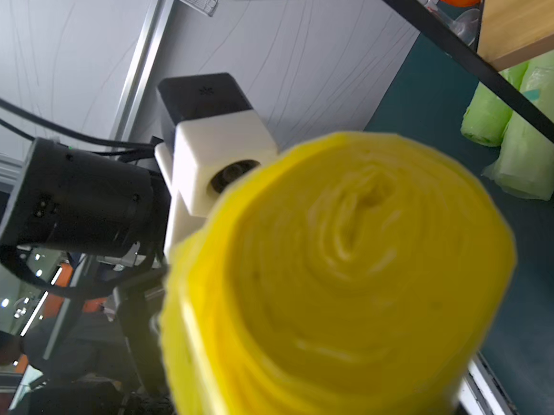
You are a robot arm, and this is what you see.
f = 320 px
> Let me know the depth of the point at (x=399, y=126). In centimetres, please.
Roughly 50.0 centimetres
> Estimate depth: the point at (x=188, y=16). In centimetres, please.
Roughly 54.3 centimetres
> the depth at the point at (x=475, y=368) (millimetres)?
Roughly 286 millimetres
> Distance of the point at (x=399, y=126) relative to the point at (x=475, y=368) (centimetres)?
Roughly 34.3 centimetres
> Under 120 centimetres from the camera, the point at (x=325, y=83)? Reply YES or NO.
YES
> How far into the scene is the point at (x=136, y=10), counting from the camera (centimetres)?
Roughly 53.0 centimetres
